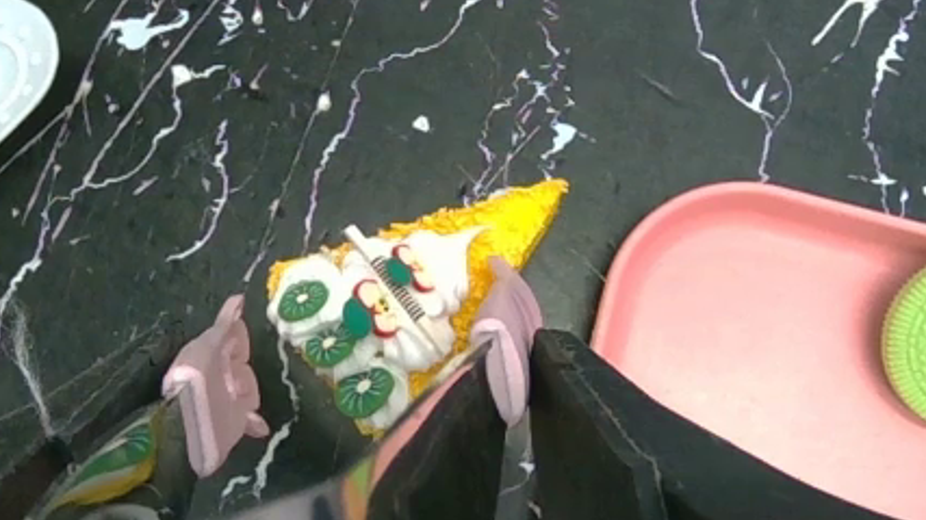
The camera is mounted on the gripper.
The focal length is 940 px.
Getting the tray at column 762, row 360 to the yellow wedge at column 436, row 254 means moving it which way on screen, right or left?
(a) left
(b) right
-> a
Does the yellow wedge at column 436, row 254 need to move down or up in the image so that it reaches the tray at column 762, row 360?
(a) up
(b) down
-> b
